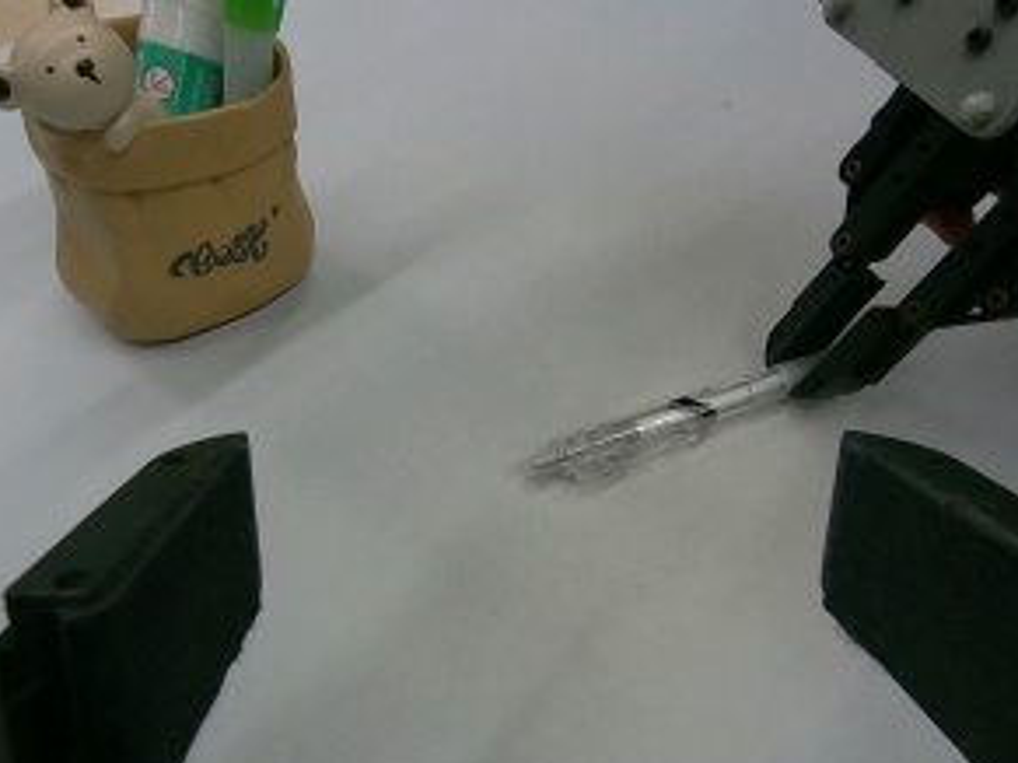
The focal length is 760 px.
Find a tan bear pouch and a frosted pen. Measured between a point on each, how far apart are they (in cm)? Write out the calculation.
Tan bear pouch: at (180, 211), depth ≈ 22.0 cm
Frosted pen: at (592, 453), depth ≈ 23.7 cm
Difference in the image plane ≈ 14.1 cm
Depth difference = 23.7 - 22.0 = 1.7 cm
Straight-line distance = √(difference in the image plane² + depth difference²) = √(14.1² + 1.7²) = 14.2 cm
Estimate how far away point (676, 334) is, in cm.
27.8
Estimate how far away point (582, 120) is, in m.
0.364
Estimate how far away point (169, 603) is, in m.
0.075
